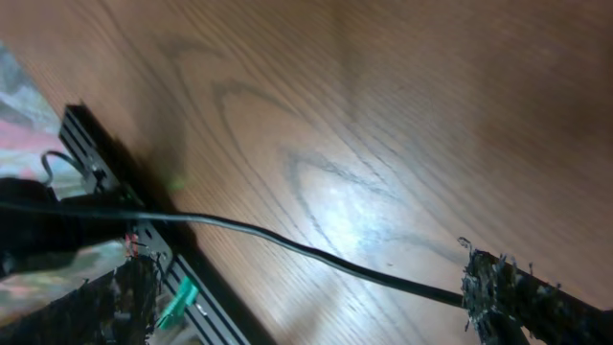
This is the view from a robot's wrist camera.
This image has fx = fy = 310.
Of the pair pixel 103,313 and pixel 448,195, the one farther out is pixel 448,195.
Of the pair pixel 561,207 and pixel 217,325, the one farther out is pixel 217,325.
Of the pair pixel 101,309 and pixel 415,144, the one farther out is pixel 415,144.
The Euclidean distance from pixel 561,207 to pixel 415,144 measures 9.5 centimetres.
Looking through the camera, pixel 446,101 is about 21.3 centimetres away.
